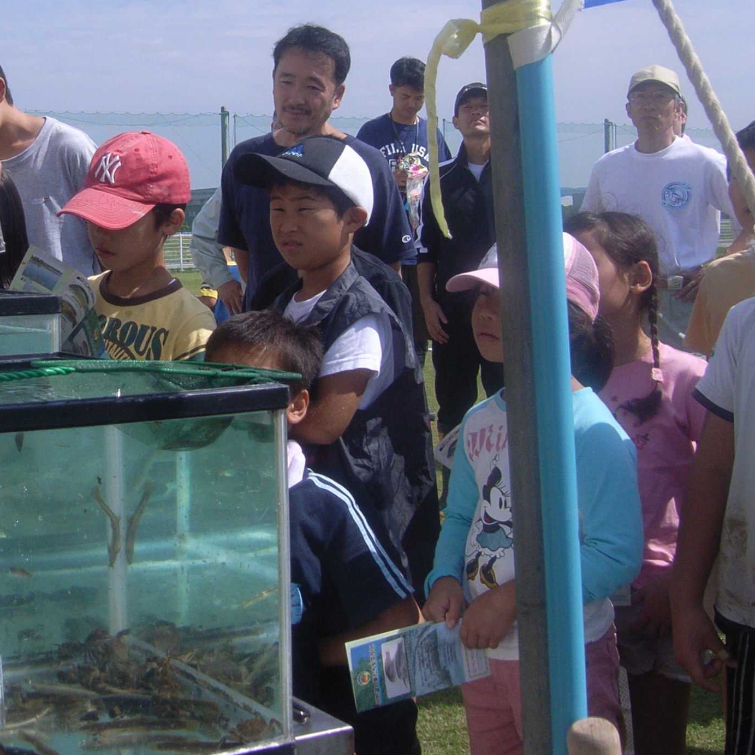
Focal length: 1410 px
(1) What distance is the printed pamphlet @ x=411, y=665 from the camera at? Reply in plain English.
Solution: It's roughly 1.84m from the lens.
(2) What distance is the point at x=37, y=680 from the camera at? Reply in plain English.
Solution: It's roughly 1.35m from the lens.
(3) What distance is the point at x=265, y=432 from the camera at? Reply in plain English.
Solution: It's roughly 1.42m from the lens.
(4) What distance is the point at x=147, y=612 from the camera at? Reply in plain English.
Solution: It's roughly 1.41m from the lens.
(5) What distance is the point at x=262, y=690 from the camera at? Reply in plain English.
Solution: It's roughly 1.43m from the lens.
